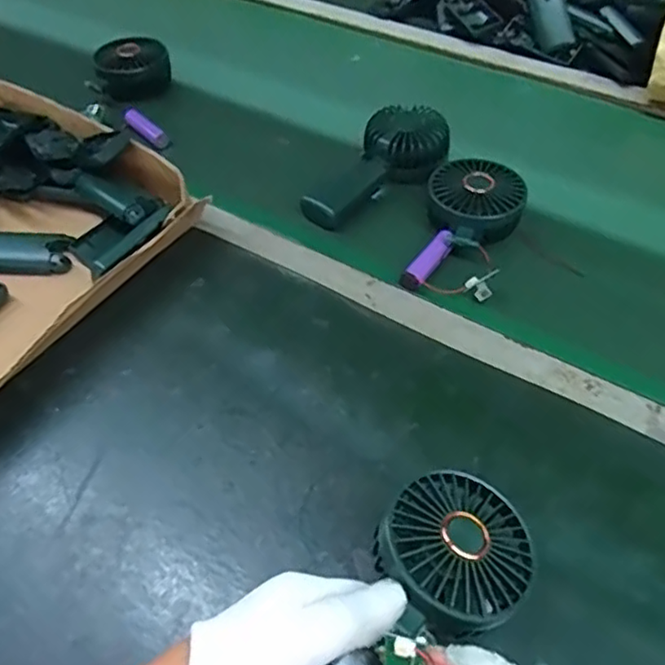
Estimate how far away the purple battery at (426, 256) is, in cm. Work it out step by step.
Edges: (452, 233), (404, 288)
Actual span: about 6.4 cm
Span in pixels = sqrt((452 - 404)^2 + (288 - 233)^2) = 73 px
Focal length: about 630 px
Distance from the camera = focal length * actual span / span in pixels = 630 * 6.4 / 73 = 55.2 cm
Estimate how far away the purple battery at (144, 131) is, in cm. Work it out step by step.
Edges: (124, 111), (168, 147)
Actual span: about 6.3 cm
Span in pixels = sqrt((168 - 124)^2 + (147 - 111)^2) = 57 px
Distance from the camera = focal length * actual span / span in pixels = 630 * 6.3 / 57 = 69.6 cm
